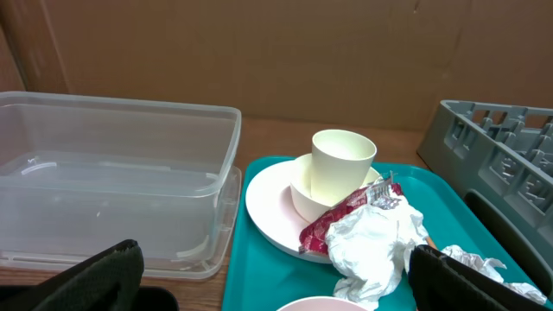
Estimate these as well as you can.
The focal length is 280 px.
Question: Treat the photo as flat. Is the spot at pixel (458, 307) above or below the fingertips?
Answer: below

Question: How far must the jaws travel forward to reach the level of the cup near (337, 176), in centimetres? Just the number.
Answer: 20

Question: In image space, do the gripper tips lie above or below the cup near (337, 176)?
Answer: below

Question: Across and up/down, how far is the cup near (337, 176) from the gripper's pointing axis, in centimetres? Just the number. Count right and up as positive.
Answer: (7, -8)

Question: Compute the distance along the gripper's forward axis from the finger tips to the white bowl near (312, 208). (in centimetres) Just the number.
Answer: 18

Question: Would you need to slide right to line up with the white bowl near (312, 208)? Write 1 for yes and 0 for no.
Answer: 1

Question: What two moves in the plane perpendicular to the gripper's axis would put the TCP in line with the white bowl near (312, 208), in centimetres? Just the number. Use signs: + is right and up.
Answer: (4, -12)

